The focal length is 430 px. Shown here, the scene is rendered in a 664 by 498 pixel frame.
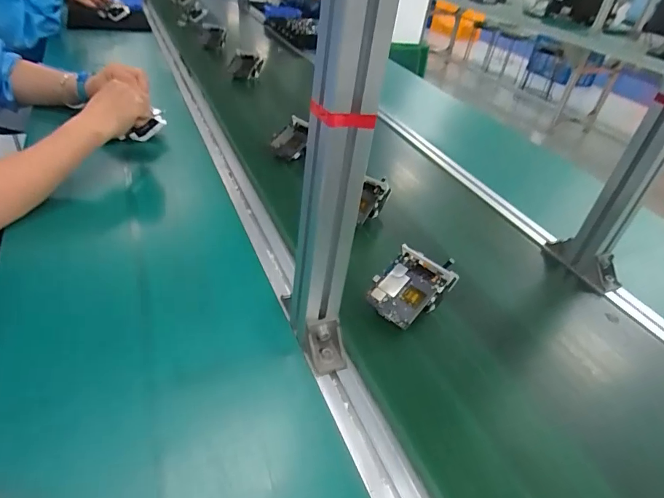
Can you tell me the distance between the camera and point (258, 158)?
2.756ft

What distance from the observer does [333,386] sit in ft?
1.45

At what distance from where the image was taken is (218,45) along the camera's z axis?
1.34 metres

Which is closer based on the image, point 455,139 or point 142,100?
point 142,100

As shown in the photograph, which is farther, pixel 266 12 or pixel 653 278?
pixel 653 278

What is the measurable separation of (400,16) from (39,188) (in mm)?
1900

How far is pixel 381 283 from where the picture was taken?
0.53 meters

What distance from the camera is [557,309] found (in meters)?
0.62

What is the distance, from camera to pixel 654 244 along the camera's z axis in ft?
6.81

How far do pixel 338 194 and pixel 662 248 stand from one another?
2.34m

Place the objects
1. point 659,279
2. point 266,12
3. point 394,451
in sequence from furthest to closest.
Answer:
point 659,279
point 266,12
point 394,451

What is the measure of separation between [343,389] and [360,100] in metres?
0.28

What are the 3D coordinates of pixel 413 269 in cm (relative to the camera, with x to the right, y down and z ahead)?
(10.2, 2.5, 53.3)

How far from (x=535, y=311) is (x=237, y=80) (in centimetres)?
94.8

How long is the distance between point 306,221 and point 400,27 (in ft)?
6.87

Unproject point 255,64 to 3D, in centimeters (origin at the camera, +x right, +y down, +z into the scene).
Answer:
(-20.4, -49.0, 113.3)

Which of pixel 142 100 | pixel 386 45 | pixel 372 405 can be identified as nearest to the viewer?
pixel 386 45

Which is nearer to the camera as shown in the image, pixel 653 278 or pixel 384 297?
pixel 384 297

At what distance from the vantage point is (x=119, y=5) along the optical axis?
4.772 feet

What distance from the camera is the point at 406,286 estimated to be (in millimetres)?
520

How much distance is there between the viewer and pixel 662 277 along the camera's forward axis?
2092 mm

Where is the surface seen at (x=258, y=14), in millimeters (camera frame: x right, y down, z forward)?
(-345, -1102, 2012)

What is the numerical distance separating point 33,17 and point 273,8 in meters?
0.90
